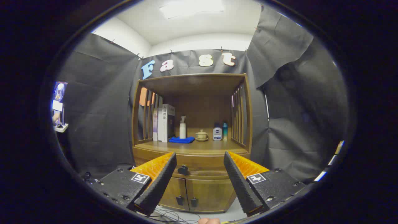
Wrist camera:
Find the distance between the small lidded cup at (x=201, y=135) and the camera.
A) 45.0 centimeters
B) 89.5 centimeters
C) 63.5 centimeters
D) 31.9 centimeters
C
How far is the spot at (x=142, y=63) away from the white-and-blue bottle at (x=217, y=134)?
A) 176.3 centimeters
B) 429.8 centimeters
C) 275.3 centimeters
A
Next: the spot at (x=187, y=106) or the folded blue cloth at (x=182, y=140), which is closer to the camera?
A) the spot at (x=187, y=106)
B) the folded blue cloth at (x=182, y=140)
B
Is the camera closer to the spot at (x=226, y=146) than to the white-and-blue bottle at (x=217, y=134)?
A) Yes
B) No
A
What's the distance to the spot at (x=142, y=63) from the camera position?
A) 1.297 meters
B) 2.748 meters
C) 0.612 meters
A
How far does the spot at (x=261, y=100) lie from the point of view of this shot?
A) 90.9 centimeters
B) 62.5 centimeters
A
